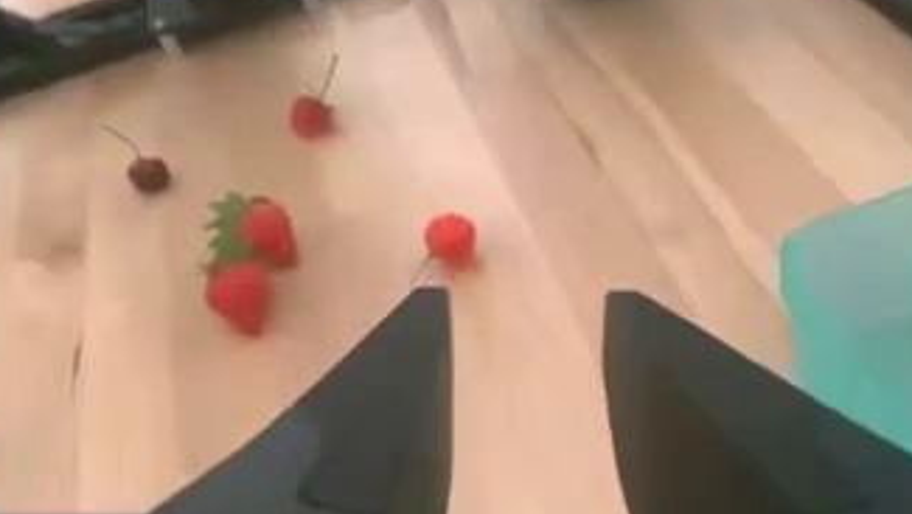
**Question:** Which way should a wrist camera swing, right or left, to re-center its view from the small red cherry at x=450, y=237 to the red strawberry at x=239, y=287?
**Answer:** Left

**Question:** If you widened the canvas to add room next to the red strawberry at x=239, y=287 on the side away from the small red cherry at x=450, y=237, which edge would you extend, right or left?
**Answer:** Left

